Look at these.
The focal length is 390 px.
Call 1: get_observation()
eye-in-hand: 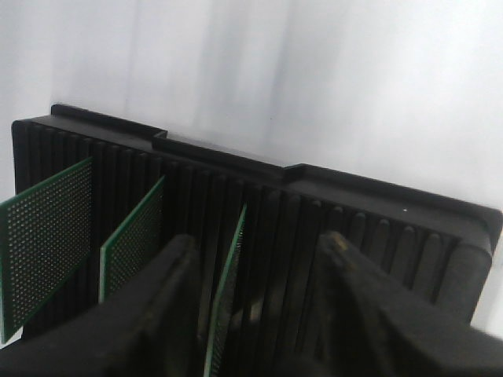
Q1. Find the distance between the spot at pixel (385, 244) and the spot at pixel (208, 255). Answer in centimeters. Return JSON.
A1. {"answer_cm": 8}

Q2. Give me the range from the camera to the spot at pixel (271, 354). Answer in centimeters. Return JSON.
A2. {"answer_cm": 19}

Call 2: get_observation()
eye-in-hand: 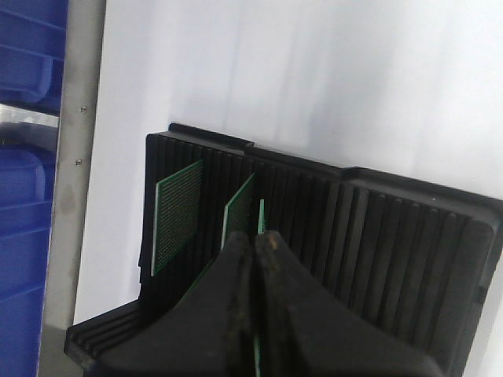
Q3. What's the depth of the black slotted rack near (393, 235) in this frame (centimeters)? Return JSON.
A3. {"answer_cm": 22}

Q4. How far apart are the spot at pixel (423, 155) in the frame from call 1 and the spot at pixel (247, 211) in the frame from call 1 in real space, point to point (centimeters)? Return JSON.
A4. {"answer_cm": 9}

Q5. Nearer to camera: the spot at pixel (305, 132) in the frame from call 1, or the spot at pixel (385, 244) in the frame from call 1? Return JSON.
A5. {"answer": "spot at pixel (385, 244) in the frame from call 1"}

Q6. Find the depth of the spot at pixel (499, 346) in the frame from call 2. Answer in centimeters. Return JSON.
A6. {"answer_cm": 23}

